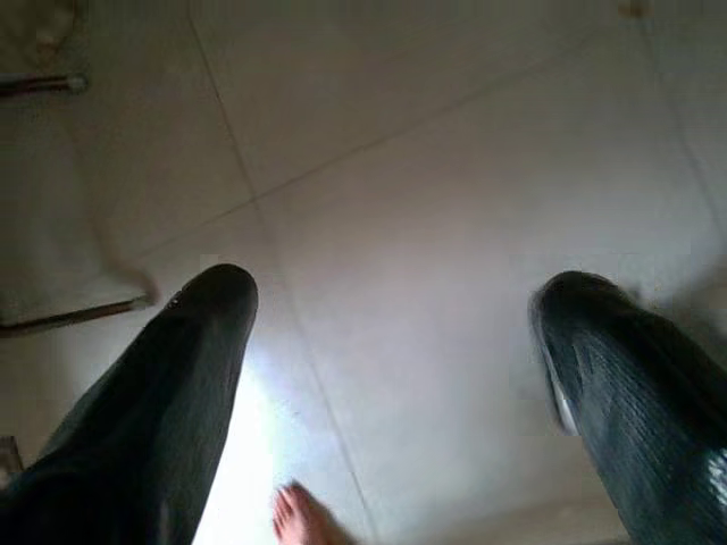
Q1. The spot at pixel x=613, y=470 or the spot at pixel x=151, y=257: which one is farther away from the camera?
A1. the spot at pixel x=151, y=257

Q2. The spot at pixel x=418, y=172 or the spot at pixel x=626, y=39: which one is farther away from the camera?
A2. the spot at pixel x=418, y=172

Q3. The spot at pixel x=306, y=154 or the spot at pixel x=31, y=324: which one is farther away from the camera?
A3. the spot at pixel x=31, y=324

